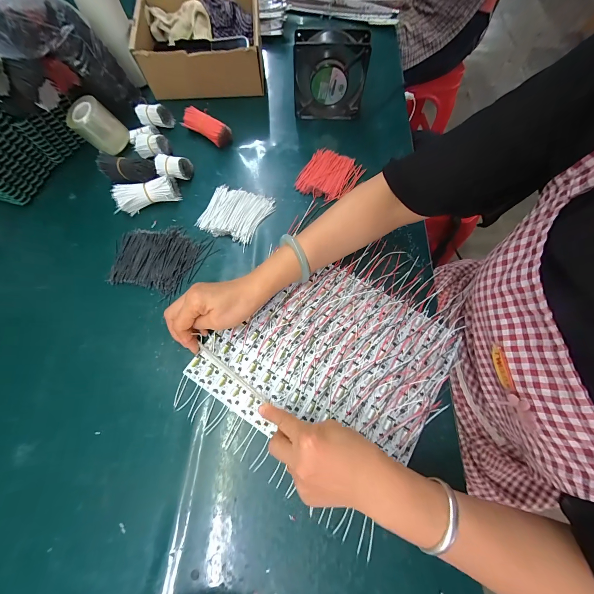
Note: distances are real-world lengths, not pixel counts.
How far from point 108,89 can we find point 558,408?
723 millimetres

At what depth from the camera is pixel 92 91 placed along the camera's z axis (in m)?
0.439

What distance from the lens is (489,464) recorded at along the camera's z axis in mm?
380

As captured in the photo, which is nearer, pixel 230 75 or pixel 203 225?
pixel 203 225

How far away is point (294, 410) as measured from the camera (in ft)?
1.091

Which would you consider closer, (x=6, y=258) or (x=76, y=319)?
(x=76, y=319)

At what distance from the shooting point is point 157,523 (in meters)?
0.293

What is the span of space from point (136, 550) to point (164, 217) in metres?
0.428

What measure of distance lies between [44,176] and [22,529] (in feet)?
1.623

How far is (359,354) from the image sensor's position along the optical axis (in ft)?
1.167

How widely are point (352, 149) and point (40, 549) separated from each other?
0.719 meters

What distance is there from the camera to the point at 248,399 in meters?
0.331

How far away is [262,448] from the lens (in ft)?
1.040

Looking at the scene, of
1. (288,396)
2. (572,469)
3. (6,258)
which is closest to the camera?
(572,469)

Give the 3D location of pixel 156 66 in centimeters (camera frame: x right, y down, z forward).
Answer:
(-23.9, -39.2, 45.0)

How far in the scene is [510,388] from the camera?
0.240 meters

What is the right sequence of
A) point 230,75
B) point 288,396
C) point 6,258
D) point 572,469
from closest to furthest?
point 572,469 → point 288,396 → point 6,258 → point 230,75

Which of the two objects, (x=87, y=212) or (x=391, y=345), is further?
(x=87, y=212)

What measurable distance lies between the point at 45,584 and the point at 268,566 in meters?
0.227

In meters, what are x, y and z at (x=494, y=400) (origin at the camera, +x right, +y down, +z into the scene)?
(0.219, 0.115, 0.293)

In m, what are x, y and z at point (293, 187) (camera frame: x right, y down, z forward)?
(-0.007, -0.188, 0.455)

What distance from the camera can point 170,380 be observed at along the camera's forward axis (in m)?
0.344

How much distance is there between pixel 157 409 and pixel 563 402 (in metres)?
0.404
